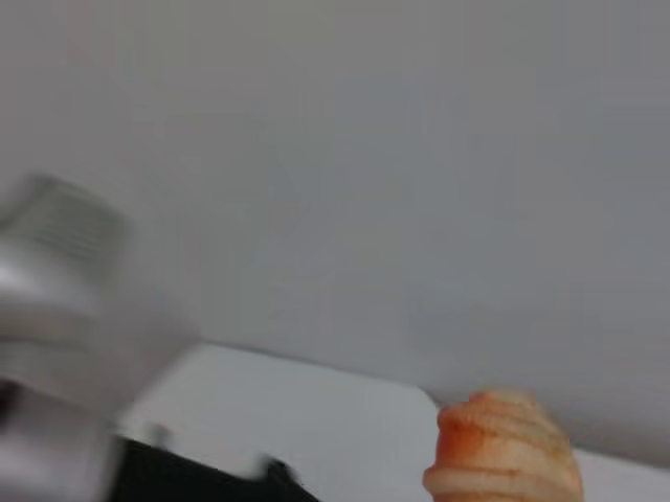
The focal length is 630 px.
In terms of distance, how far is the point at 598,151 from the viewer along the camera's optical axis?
334mm

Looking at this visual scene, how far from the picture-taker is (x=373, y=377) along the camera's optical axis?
622 millimetres

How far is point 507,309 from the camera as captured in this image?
45.1cm

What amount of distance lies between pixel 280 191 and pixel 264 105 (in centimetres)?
7.9

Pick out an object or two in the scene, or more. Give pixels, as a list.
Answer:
- bread (508, 449)

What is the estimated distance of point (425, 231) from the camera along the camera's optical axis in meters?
0.444

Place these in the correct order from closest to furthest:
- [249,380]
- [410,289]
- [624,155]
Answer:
[624,155] → [410,289] → [249,380]

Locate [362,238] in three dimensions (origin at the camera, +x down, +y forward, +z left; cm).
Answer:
(-1.0, 48.5, -1.6)

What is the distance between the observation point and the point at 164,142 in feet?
1.762

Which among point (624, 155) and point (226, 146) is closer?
point (624, 155)

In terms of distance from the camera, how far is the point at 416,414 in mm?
569

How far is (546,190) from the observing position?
1.208 feet

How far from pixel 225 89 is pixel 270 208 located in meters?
0.108

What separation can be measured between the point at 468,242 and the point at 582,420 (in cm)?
17.7

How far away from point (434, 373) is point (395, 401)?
0.061 metres

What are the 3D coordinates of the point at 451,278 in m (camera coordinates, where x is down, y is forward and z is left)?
(0.019, 0.462, -0.080)

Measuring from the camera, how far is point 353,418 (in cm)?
60.2

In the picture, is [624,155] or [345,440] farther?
[345,440]
